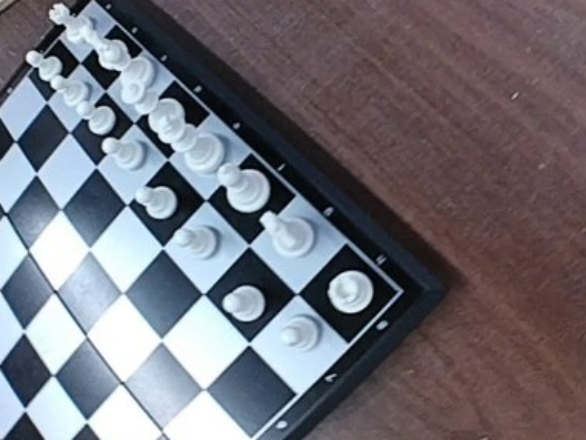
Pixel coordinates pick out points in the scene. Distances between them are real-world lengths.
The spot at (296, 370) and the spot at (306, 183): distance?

8.3 cm

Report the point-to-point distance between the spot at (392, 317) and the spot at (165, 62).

17.7 cm

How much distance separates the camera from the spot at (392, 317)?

21.8 cm

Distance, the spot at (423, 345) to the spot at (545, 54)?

15.7 cm

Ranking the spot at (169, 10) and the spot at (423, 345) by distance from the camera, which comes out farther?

the spot at (169, 10)

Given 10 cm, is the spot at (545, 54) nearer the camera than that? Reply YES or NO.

NO

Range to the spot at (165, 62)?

26.9 cm

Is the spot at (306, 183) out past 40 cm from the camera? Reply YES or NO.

NO

